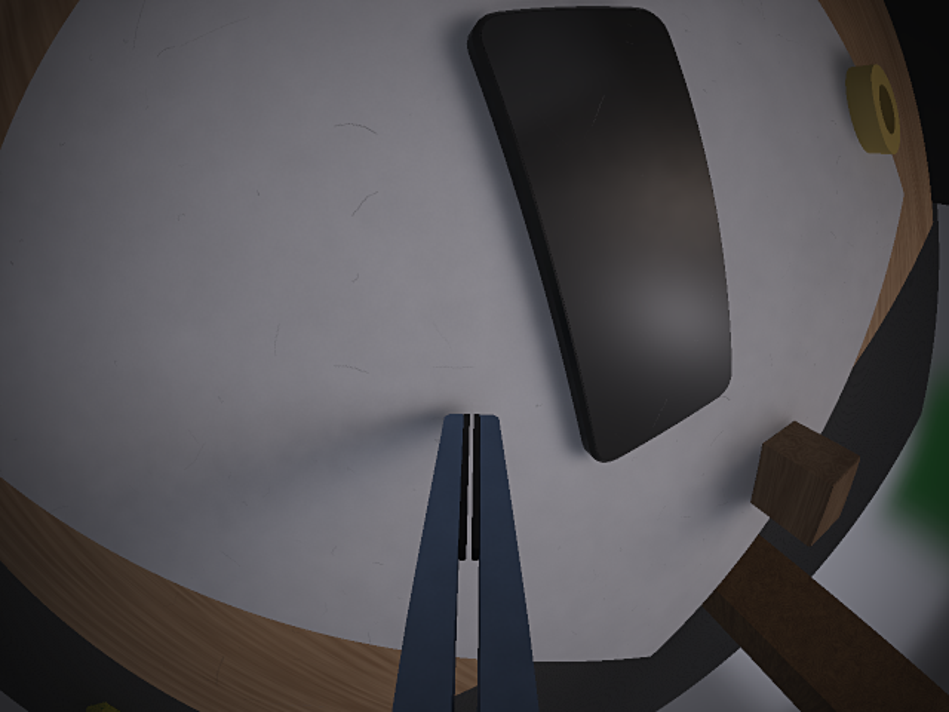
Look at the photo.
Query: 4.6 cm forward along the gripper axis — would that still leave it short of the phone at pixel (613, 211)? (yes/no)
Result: no
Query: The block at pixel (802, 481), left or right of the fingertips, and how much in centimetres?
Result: right by 16.1 cm
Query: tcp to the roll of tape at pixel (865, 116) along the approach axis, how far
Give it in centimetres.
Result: 10.5 cm
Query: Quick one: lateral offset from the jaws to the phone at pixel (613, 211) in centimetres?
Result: right by 3.9 cm
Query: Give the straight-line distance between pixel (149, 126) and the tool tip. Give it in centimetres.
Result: 12.3 cm
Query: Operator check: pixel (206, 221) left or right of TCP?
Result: left
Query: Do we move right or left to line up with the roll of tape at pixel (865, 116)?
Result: right
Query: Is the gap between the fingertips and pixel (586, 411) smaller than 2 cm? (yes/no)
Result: no
